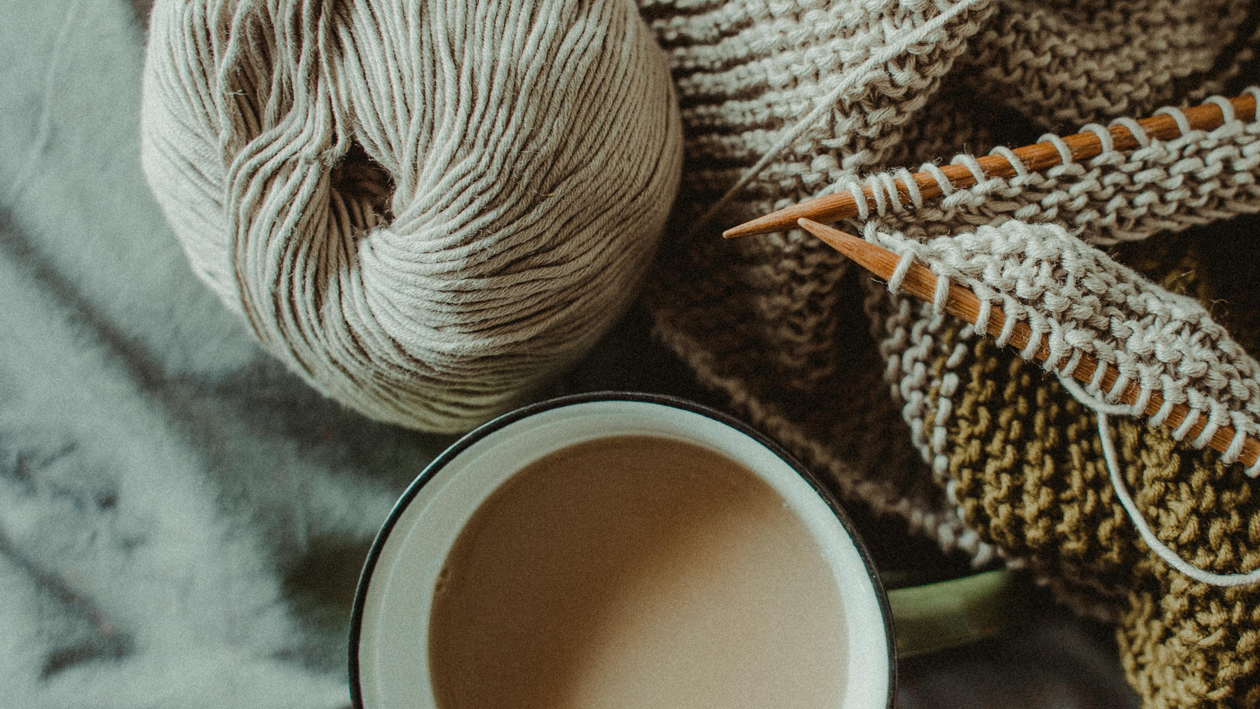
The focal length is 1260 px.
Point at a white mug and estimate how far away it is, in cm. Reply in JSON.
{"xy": [414, 591], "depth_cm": 21.3}
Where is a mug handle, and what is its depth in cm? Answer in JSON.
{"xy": [956, 611], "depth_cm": 23.3}
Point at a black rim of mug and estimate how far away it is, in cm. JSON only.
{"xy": [574, 401], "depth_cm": 20.1}
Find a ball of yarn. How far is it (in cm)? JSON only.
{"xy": [407, 124], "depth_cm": 19.1}
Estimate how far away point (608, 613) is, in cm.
21.7
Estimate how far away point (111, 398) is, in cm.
24.6
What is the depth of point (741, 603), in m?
0.22
